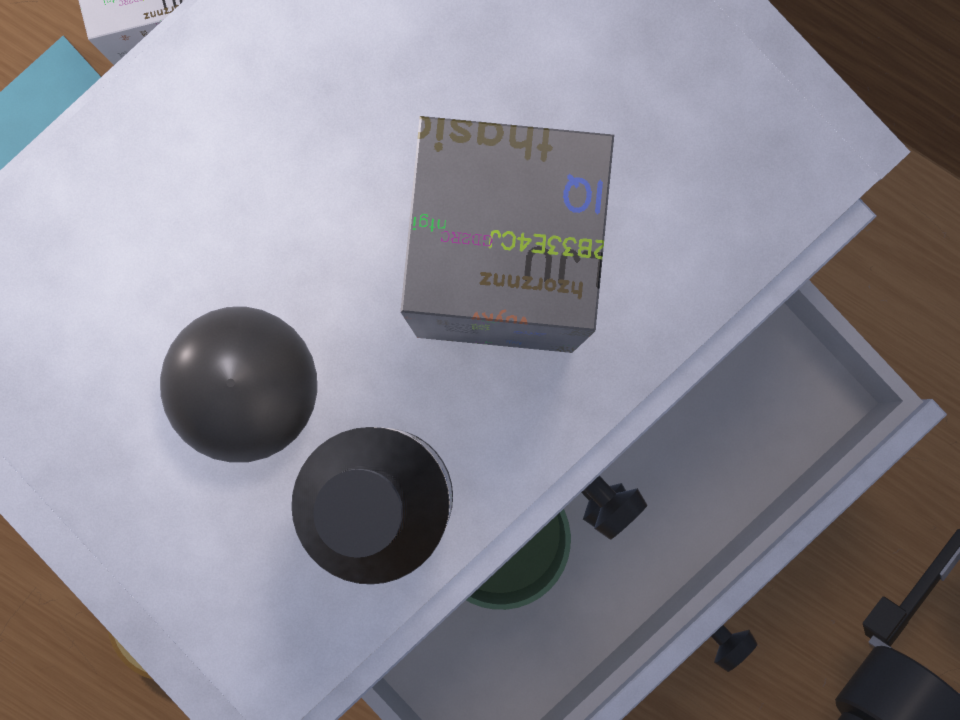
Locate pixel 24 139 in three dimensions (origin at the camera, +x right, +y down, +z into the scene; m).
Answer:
(-0.326, -0.158, 1.699)

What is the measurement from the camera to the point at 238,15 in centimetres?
104.8

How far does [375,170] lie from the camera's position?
104.6 centimetres

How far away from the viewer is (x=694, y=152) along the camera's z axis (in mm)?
1046

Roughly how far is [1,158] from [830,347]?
0.638m

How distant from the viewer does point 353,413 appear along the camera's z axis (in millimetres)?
1042

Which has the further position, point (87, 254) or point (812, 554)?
point (812, 554)

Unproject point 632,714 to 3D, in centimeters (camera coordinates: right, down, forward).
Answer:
(10.9, 25.2, 168.8)

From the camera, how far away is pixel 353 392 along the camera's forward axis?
1043 mm

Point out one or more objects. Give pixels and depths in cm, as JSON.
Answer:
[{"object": "bottle", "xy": [372, 504], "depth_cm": 81.0}, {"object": "ball", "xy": [238, 384], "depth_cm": 97.6}]

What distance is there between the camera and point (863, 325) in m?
1.696

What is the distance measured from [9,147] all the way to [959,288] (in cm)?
68.8

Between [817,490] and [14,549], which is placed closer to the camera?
[817,490]

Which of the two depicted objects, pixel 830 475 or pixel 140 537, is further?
pixel 830 475

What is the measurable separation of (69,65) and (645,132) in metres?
0.759

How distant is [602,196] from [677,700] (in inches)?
36.03

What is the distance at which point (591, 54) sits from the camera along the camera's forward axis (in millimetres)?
1047

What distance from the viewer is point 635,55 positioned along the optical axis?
3.436 feet
